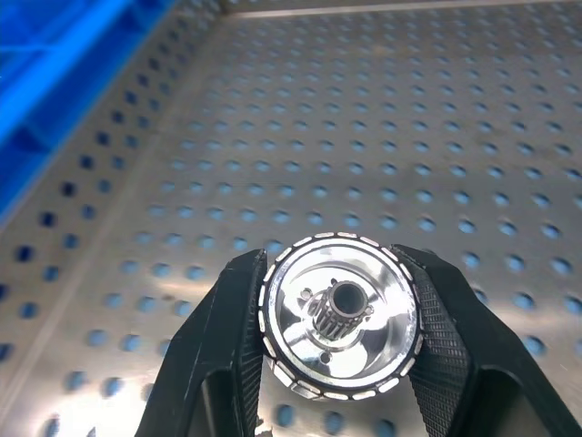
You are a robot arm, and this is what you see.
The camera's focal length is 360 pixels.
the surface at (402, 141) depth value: 19.6cm.
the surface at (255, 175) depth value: 19.6cm.
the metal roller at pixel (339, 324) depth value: 7.6cm.
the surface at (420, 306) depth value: 8.0cm.
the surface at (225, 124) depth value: 22.4cm.
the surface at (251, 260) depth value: 9.3cm.
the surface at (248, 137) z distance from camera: 21.4cm.
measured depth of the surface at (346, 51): 25.1cm.
